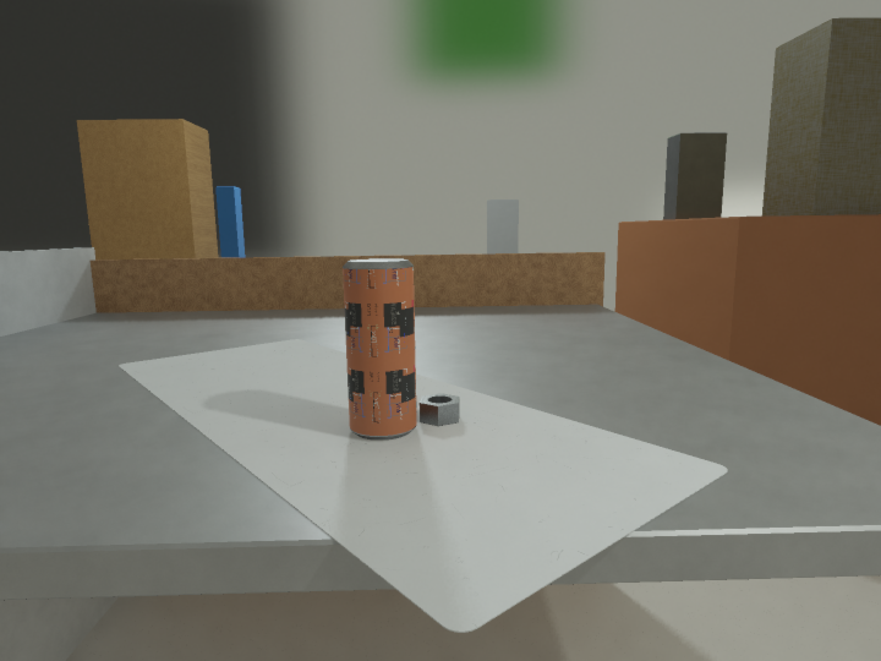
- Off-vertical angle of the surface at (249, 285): 0 deg
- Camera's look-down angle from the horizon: 10 deg
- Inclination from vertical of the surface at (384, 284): 0 deg
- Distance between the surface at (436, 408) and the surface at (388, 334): 81 millimeters
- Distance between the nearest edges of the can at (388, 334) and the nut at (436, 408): 6 millimeters
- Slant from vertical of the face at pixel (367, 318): 0 deg
